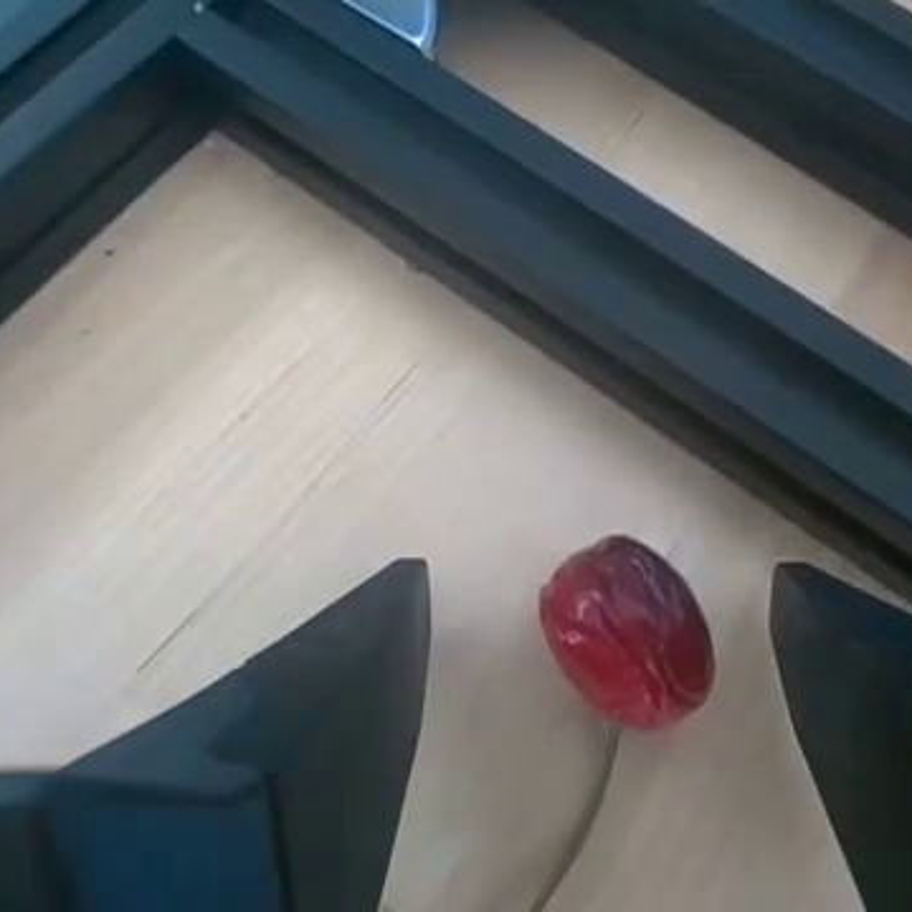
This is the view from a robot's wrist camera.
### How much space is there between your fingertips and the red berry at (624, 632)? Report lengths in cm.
I'd put it at 0.5 cm.

